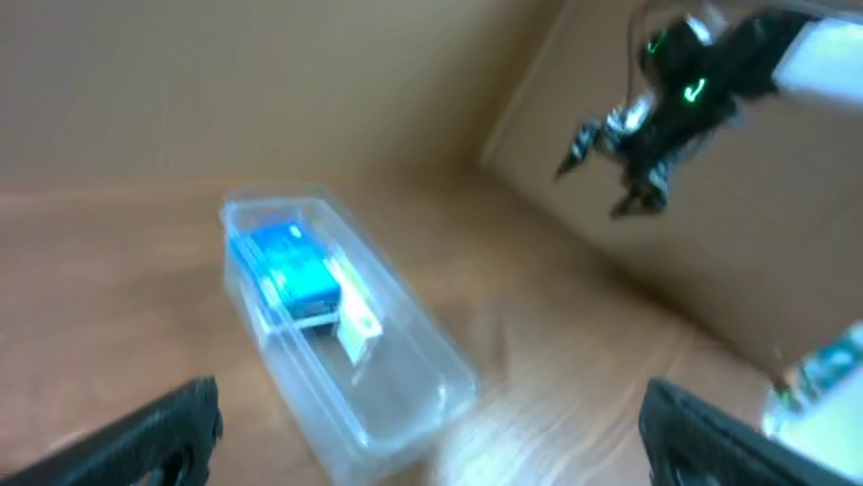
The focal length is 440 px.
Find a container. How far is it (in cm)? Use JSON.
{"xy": [372, 375], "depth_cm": 47.6}
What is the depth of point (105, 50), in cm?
47.3
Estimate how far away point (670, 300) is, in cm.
88.7
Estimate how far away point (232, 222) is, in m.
0.456
